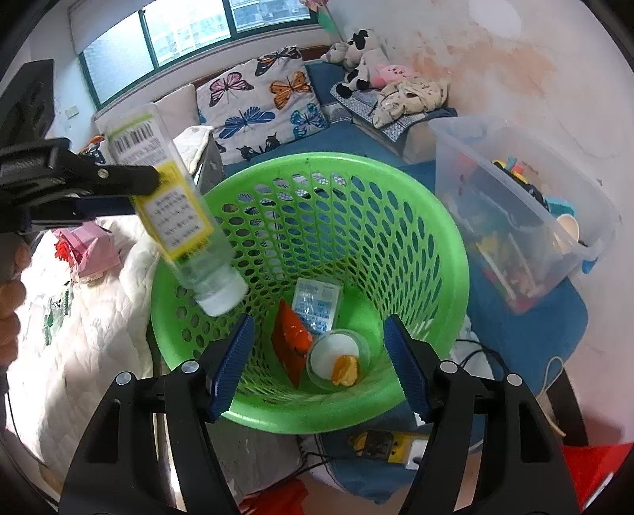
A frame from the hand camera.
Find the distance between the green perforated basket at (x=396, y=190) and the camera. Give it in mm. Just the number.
237
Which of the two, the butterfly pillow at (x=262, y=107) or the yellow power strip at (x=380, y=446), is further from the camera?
butterfly pillow
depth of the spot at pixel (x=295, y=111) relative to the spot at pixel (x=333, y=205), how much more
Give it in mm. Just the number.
701
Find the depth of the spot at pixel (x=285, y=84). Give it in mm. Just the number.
934
